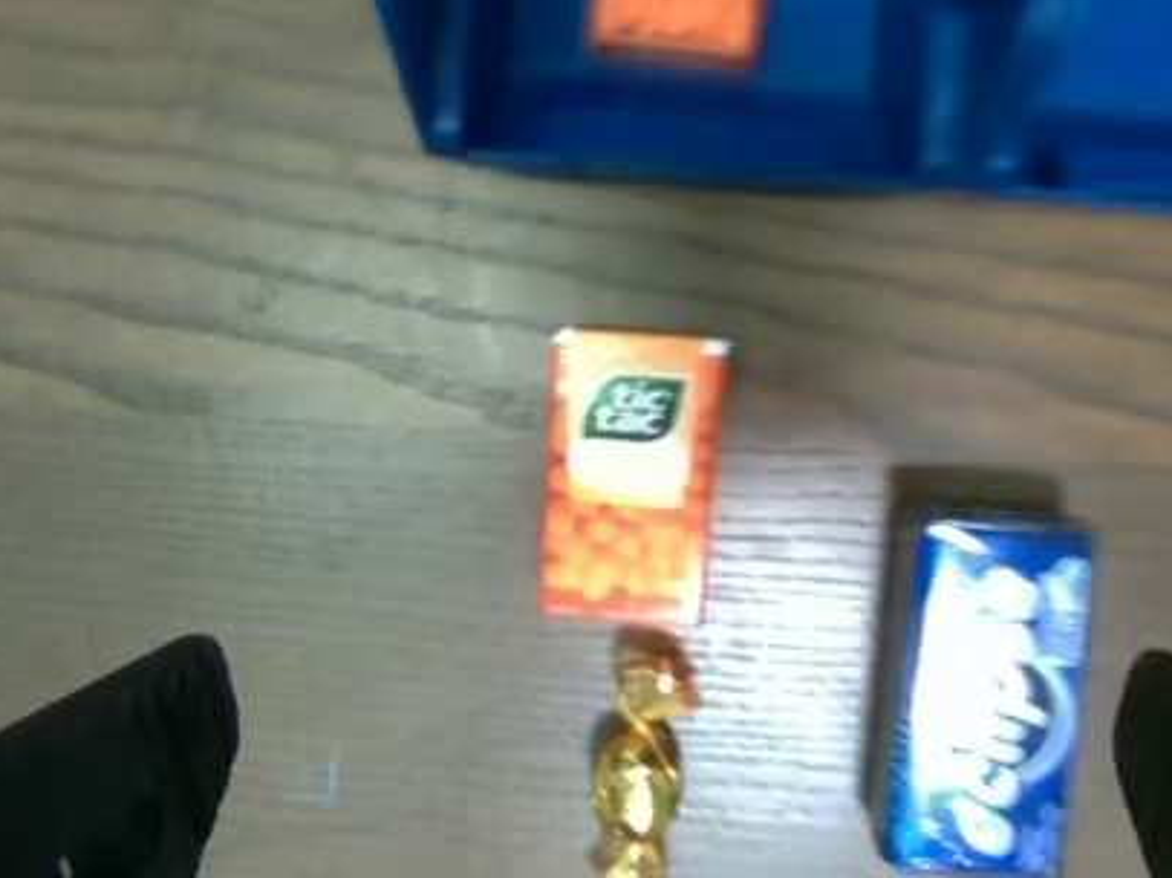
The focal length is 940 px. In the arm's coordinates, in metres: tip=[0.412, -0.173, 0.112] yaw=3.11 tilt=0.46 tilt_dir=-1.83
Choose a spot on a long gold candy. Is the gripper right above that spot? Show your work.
Long gold candy: pixel (639, 761)
Where the gripper would land: (635, 515)
Error right in the image ≈ 0.002 m
Error up in the image ≈ -0.057 m
Image right, in the arm's axes = (cos(yaw), sin(yaw)) = (cos(3.11), sin(3.11)) = (-1.000, 0.032)
Image up, in the arm's axes = (-sin(yaw), cos(yaw)) = (-0.032, -1.000)
Move = error right × image right + error up × image up = 0.002 × (-1.000, 0.032) + (-0.057) × (-0.032, -1.000) = (0.000, 0.057) m
Target = tip + move = (0.412, -0.173) + (0.000, 0.057) = (0.412, -0.116) m
Distance to move = √(0.000² + 0.057²) = 0.057 m
Lined up (within 0.02 m)? 0.057 ≥ 0.02, so no
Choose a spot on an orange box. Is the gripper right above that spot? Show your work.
Orange box: pixel (639, 382)
Where the gripper would land: (635, 515)
Error right in the image ≈ 0.001 m
Error up in the image ≈ 0.029 m
Image right, in the arm's axes = (cos(yaw), sin(yaw)) = (cos(3.11), sin(3.11)) = (-1.000, 0.032)
Image up, in the arm's axes = (-sin(yaw), cos(yaw)) = (-0.032, -1.000)
Move = error right × image right + error up × image up = 0.001 × (-1.000, 0.032) + 0.029 × (-0.032, -1.000) = (-0.002, -0.029) m
Target = tip + move = (0.412, -0.173) + (-0.002, -0.029) = (0.410, -0.202) m
Distance to move = √((-0.002)² + (-0.029)²) = 0.029 m
Lined up (within 0.02 m)? 0.029 ≥ 0.02, so no
